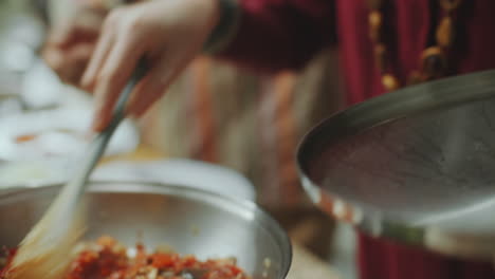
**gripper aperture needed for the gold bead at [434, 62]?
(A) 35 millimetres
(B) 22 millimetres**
(B)

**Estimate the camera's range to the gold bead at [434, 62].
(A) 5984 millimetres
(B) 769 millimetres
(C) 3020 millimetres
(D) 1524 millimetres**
(B)

